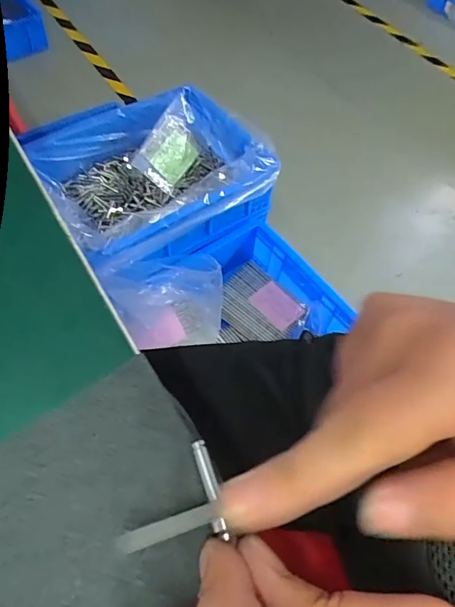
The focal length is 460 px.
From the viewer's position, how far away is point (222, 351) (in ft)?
1.458

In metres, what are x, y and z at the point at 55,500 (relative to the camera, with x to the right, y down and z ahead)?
(-0.052, 0.059, 0.137)

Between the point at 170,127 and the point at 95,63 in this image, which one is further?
the point at 95,63

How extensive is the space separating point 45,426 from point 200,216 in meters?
0.632

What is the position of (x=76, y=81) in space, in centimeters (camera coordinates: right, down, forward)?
(-44.1, -64.8, 133.4)

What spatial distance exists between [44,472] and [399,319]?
0.396 ft

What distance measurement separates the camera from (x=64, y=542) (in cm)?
13.2

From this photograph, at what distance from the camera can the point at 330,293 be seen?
805mm

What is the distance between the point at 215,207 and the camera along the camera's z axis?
0.759m

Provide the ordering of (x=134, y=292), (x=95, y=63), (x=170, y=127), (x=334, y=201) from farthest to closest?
(x=334, y=201)
(x=95, y=63)
(x=170, y=127)
(x=134, y=292)

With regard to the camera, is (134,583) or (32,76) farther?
(32,76)

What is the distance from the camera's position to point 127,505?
0.138 metres

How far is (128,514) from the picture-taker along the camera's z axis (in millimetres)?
136

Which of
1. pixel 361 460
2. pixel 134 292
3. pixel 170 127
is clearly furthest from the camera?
pixel 170 127

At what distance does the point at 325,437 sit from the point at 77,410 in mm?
80

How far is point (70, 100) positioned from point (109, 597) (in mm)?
1516

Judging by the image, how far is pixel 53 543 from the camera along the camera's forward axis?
13.1cm

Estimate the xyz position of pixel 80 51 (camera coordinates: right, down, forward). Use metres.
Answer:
(-0.410, -0.699, 1.267)

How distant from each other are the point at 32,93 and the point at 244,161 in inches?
36.84

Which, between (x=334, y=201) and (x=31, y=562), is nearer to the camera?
(x=31, y=562)

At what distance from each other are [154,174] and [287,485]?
2.539ft

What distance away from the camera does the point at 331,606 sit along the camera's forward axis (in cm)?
11.1

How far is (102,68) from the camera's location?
1292 millimetres
